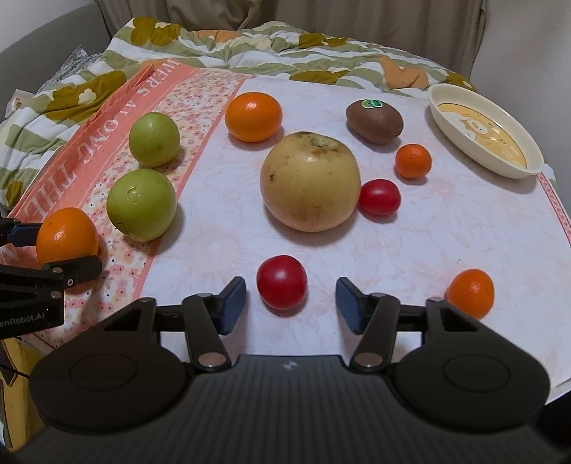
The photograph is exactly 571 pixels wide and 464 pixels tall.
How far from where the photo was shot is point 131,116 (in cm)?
29.8

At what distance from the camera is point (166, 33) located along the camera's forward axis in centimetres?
77.8

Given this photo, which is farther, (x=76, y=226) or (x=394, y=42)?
(x=394, y=42)

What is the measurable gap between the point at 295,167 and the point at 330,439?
0.478 feet

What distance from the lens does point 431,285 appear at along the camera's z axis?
17.2cm

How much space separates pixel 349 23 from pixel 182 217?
1417 mm

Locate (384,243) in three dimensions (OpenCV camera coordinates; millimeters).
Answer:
(73, 18, 193)

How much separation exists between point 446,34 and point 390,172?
1435 millimetres

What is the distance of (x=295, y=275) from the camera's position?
152 millimetres

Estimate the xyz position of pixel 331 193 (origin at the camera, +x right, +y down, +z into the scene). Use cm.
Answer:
(2.6, -1.6, 16.4)

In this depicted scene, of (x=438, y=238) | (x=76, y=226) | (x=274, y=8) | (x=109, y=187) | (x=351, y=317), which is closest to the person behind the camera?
(x=351, y=317)

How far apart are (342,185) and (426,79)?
91.7 centimetres

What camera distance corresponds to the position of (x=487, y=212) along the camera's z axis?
0.216m

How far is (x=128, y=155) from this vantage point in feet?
0.817

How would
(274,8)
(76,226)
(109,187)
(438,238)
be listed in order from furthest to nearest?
(274,8), (109,187), (438,238), (76,226)

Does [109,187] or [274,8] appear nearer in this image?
[109,187]

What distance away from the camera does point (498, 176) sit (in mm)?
250

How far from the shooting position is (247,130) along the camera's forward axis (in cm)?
23.9

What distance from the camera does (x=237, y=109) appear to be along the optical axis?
0.767 feet

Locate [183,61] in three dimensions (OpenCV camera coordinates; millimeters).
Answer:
(-366, -552, 760)

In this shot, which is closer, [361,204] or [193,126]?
[361,204]

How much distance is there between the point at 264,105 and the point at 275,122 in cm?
2.0

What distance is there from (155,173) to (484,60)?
4.834 ft
